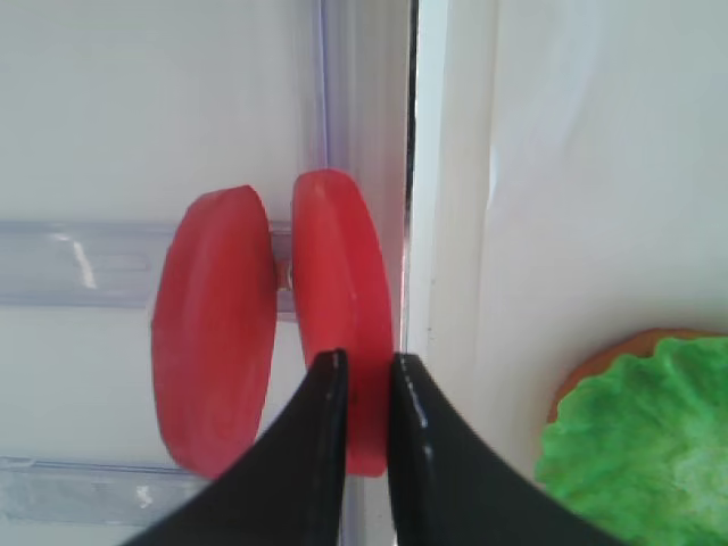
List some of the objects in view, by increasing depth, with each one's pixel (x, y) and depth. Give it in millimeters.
1. red oval object: [214, 321], 133 mm
2. white divided tray: [116, 116], 184 mm
3. brown round bun: [643, 344], 190 mm
4. green lettuce: [638, 449], 199 mm

